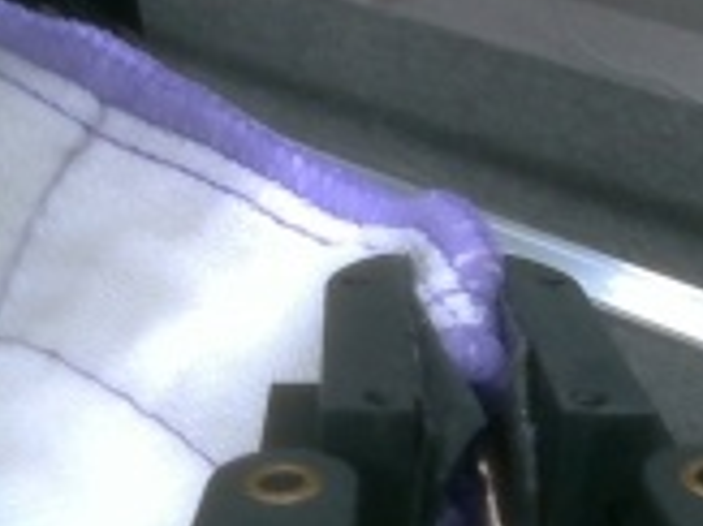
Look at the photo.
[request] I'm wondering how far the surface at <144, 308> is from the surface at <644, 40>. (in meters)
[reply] 1.629m
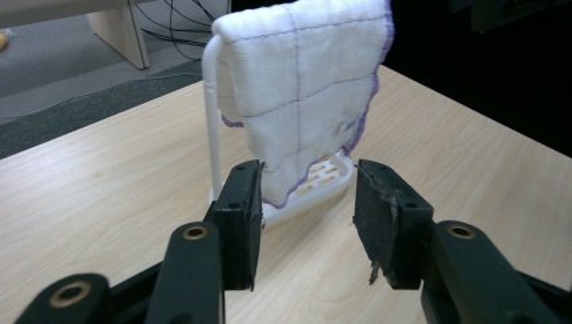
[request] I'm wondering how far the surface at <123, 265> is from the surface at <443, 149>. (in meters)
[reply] 0.413m
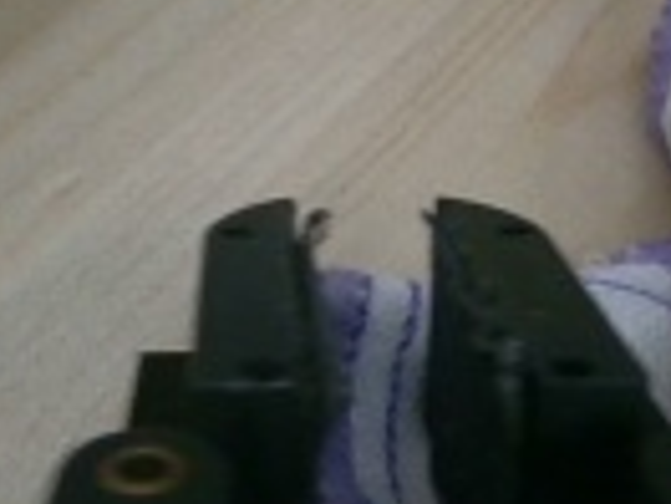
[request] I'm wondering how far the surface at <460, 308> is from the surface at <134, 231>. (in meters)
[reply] 0.049m
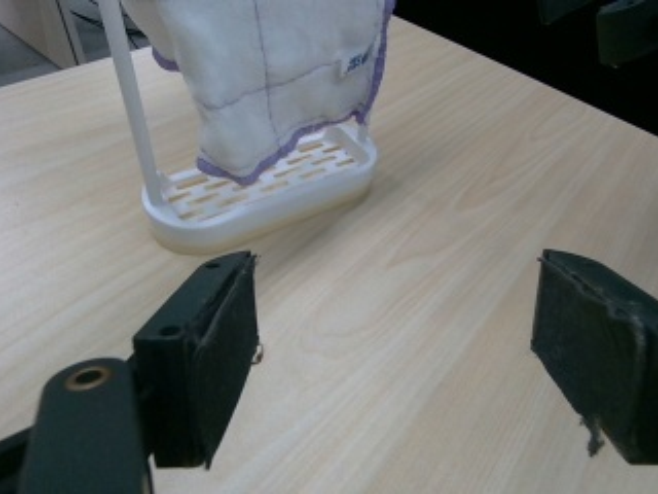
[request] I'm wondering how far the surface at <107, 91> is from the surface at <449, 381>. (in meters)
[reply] 0.361m
